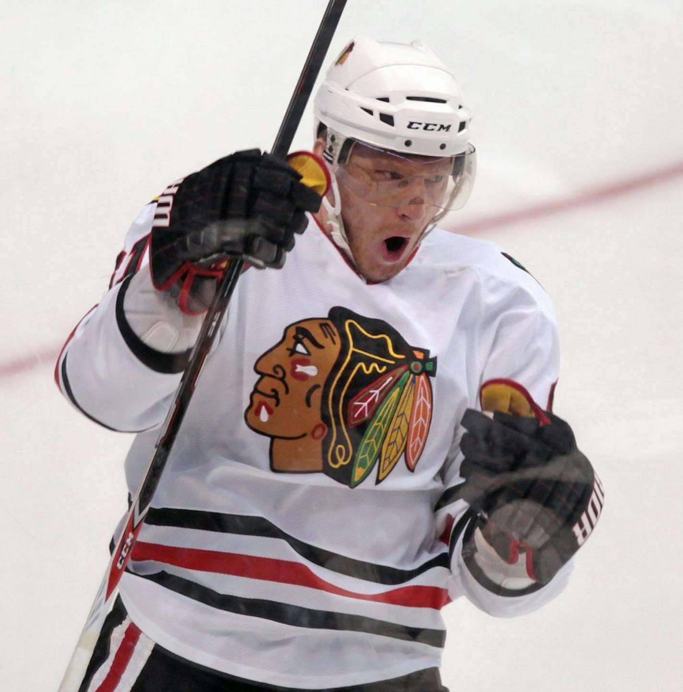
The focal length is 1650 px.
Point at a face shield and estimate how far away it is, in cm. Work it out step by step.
Location: (408, 178)
Endpoints: (333, 171), (473, 182)
Size in the image = sqrt((473 - 333)**2 + (182 - 171)**2) = 140 px
Real size ~ 20.6 cm
Depth = focal length * real size / size in the image = 1650 * 20.6 / 140 = 242.8 cm
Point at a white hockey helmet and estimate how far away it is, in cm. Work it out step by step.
Location: (392, 119)
Endpoints: (350, 42), (444, 212)
Size in the image = sqrt((444 - 350)**2 + (212 - 42)**2) = 194 px
Real size ~ 28.7 cm
Depth = focal length * real size / size in the image = 1650 * 28.7 / 194 = 244.1 cm
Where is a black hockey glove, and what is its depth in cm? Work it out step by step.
Location: (529, 489)
Endpoints: (471, 409), (566, 561)
Size in the image = sqrt((566 - 471)**2 + (561 - 409)**2) = 179 px
Real size ~ 25.3 cm
Depth = focal length * real size / size in the image = 1650 * 25.3 / 179 = 233.2 cm
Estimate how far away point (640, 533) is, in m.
2.91
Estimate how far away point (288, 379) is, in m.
2.37
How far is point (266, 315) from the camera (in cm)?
238.0
